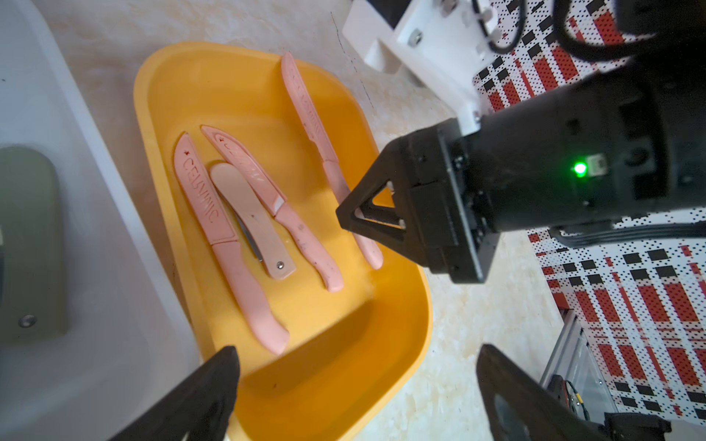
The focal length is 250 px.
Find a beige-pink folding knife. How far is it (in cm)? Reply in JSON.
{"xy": [249, 217], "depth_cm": 20.1}
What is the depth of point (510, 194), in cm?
10.7
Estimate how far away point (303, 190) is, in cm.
24.3
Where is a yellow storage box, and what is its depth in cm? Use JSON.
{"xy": [401, 305], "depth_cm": 22.5}
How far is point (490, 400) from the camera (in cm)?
8.6
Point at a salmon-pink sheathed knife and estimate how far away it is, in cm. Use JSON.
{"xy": [214, 228], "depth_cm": 18.5}
